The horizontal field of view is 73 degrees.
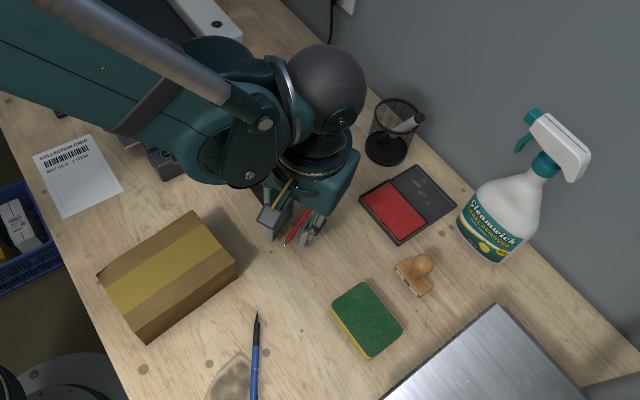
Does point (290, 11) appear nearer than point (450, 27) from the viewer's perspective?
No

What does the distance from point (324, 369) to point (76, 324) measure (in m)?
1.208

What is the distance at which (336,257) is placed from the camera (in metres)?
0.707

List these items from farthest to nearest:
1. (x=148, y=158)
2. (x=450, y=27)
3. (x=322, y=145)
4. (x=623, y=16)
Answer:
1. (x=148, y=158)
2. (x=450, y=27)
3. (x=623, y=16)
4. (x=322, y=145)

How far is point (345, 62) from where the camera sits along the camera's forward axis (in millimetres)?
389

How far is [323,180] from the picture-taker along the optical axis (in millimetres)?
484

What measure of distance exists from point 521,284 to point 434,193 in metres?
0.208

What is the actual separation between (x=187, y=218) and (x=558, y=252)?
59.4 centimetres

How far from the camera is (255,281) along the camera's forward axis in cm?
67.2

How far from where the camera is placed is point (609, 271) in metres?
0.652

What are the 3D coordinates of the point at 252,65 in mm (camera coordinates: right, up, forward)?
(-58, 115, 372)

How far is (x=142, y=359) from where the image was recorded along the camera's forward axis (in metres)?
0.598

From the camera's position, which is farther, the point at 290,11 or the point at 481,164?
the point at 290,11

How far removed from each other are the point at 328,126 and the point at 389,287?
0.364 m

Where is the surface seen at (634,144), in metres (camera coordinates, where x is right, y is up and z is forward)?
(0.387, 0.068, 0.536)

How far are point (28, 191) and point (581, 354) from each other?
5.535ft

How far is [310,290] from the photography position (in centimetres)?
67.3

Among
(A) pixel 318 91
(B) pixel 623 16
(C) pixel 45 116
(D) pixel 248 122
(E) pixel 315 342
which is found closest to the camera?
(D) pixel 248 122

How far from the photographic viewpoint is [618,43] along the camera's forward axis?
1.635ft

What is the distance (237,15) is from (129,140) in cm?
45.4

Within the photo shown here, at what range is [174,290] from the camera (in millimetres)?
583

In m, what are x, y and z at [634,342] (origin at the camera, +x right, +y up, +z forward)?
(0.488, -0.221, 0.675)

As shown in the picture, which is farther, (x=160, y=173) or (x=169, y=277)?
(x=160, y=173)
